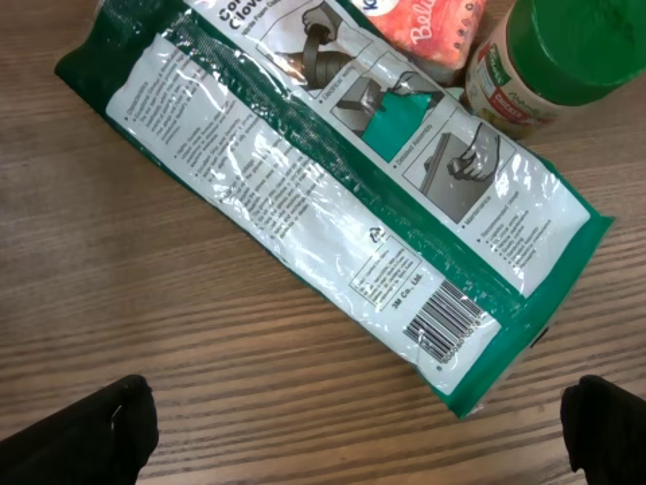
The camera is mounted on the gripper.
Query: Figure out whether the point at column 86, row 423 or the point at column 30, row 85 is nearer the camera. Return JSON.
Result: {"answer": "point at column 86, row 423"}
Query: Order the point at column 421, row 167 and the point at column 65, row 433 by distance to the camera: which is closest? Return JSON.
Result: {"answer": "point at column 65, row 433"}
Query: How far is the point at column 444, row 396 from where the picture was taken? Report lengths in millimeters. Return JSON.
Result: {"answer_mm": 234}
